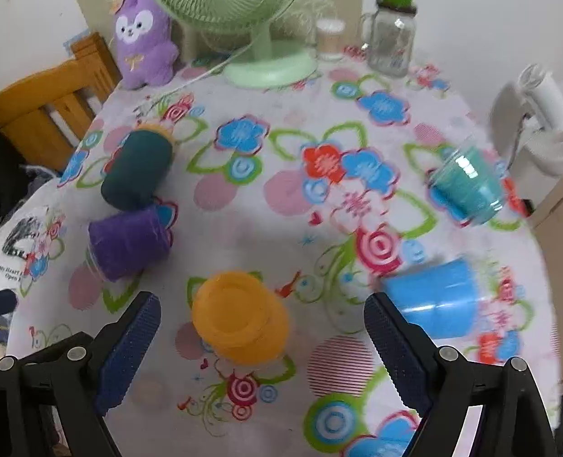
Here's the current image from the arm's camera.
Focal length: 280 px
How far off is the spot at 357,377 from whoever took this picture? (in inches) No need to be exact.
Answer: About 8 in
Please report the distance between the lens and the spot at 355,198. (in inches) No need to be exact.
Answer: About 12 in
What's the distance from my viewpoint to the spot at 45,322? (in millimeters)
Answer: About 243 mm
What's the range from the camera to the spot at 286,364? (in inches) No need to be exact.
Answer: About 9 in
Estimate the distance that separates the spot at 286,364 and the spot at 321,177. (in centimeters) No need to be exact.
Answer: About 21 cm
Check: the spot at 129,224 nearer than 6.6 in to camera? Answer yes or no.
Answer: No
